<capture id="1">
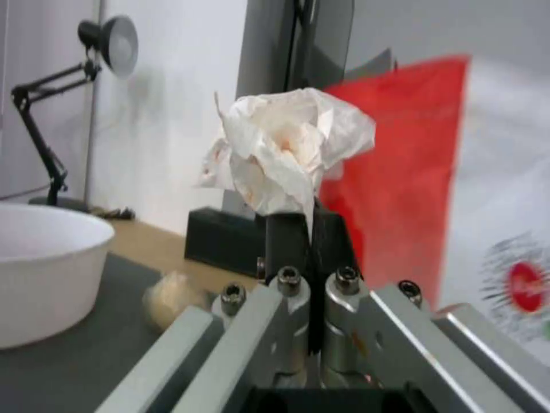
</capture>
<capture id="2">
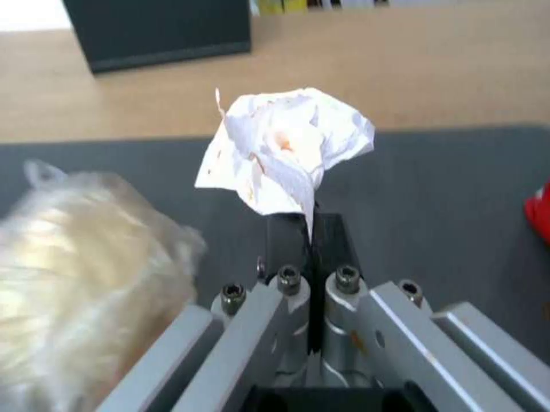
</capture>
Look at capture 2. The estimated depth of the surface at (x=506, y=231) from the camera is 18.0 cm.
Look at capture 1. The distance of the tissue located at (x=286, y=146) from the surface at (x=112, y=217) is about 94.1 cm.
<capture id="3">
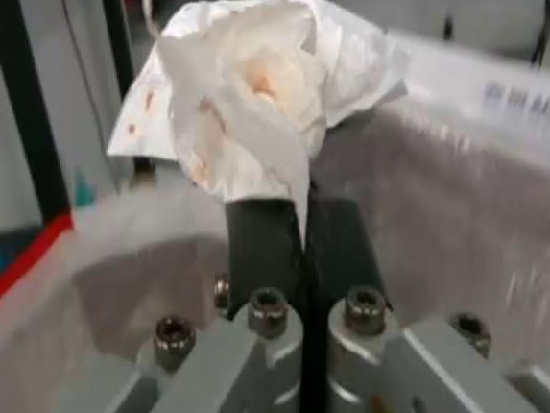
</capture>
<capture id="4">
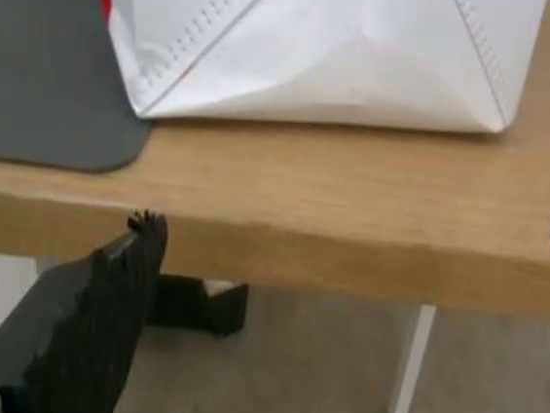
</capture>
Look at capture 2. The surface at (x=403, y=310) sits 7.3 cm from the camera.
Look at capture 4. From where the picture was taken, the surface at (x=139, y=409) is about 109.4 cm away.
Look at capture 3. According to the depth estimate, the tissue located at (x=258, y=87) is 13.0 cm from the camera.
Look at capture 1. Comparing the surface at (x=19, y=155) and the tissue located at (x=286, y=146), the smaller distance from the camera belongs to the tissue located at (x=286, y=146).
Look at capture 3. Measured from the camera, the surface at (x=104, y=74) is 124.0 cm away.
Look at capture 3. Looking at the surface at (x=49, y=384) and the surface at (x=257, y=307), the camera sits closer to the surface at (x=257, y=307).
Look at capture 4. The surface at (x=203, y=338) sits 125.9 cm from the camera.
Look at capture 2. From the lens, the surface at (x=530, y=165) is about 21.5 cm away.
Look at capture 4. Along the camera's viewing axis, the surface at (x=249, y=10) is 21.2 cm out.
